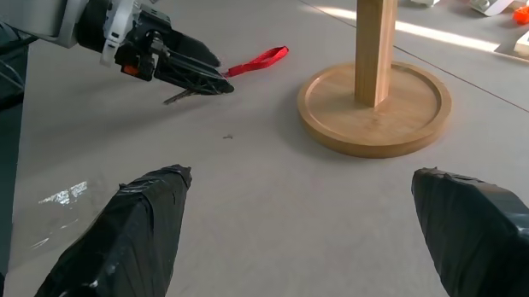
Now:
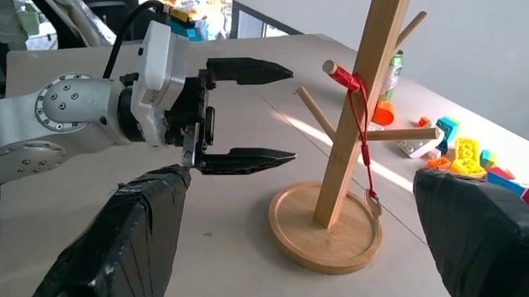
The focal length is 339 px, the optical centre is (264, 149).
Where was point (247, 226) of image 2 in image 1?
[274, 122]
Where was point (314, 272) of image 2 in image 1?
[362, 158]
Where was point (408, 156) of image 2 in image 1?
[484, 14]
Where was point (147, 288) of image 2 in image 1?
on the gripper
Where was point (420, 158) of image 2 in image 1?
[502, 13]
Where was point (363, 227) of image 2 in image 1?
[424, 98]
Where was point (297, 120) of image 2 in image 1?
[334, 8]
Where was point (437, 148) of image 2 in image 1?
out of view
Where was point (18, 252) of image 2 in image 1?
[34, 181]
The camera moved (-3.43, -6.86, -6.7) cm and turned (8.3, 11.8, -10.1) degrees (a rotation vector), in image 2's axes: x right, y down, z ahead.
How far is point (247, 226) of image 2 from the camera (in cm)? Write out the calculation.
In image 1: (274, 122)
Lens distortion: small
Without the rotation = (274, 122) rotated by (-8.3, -11.8, 10.1) degrees = (204, 167)
Disparity in y = 167 − 226 = -59 px
Pixels from centre = 167 − 149 = 18 px
Depth = (focal length × move down − pixels from centre × move ahead) ÷ disparity = (339 × (-6.86) − 18 × (-6.7)) ÷ (-59) = (-2325.54 − (-120.6)) ÷ (-59) = -2204.94 ÷ (-59) = 37.4 cm
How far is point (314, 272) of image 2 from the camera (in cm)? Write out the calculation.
In image 1: (362, 158)
Lens distortion: small
Without the rotation = (362, 158) rotated by (-8.3, -11.8, 10.1) degrees = (284, 217)
Disparity in y = 217 − 272 = -55 px
Pixels from centre = 217 − 149 = 68 px
Depth = (focal length × move down − pixels from centre × move ahead) ÷ disparity = (339 × (-6.86) − 68 × (-6.7)) ÷ (-55) = (-2325.54 − (-455.6)) ÷ (-55) = -1869.94 ÷ (-55) = 34.0 cm
